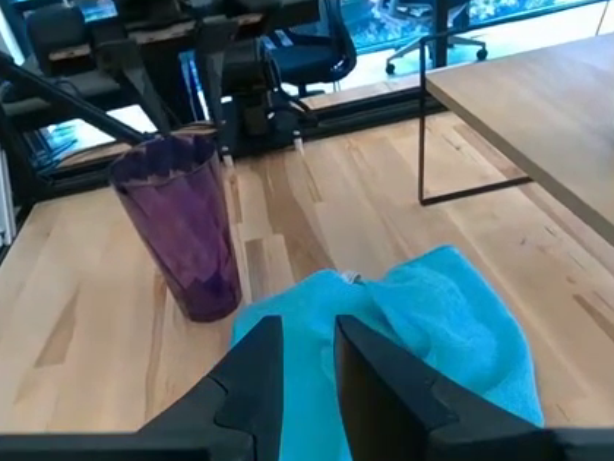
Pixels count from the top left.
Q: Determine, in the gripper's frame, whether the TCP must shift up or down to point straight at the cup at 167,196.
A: In the gripper's own frame, pointing straight at the cup at 167,196 requires the gripper to move down.
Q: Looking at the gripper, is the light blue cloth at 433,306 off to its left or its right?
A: For the light blue cloth at 433,306, it's right.
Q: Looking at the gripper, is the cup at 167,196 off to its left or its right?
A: For the cup at 167,196, it's left.
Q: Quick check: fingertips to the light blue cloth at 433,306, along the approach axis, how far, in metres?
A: Around 0.226 metres forward.
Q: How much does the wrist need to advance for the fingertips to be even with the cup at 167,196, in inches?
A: Estimated 9.9 inches.
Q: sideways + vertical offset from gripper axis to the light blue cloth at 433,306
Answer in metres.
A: Move the gripper 0.113 metres right and 0.108 metres down.
